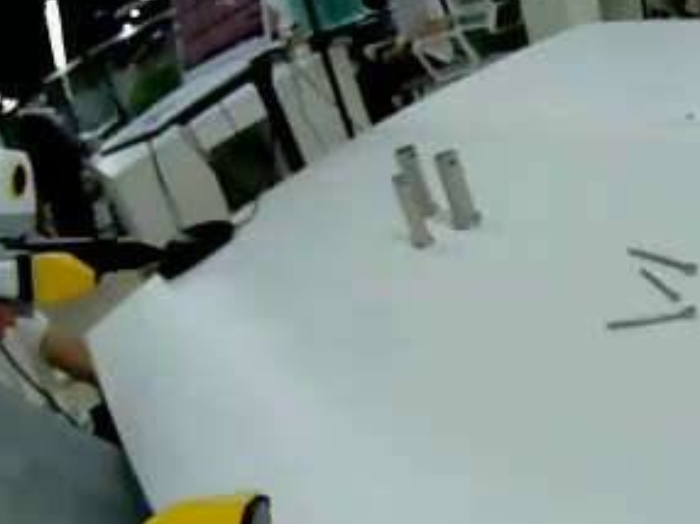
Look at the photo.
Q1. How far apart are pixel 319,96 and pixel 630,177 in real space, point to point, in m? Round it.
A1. Around 1.96 metres, point to point.

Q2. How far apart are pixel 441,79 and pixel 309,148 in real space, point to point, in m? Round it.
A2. Around 0.77 metres, point to point.

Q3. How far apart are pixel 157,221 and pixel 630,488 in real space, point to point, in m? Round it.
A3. Around 2.29 metres, point to point.

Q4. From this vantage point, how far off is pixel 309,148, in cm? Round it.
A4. It's roughly 223 centimetres from the lens.

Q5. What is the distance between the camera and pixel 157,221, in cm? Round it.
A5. Its depth is about 223 centimetres.

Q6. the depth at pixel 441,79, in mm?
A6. Depth: 2449 millimetres.

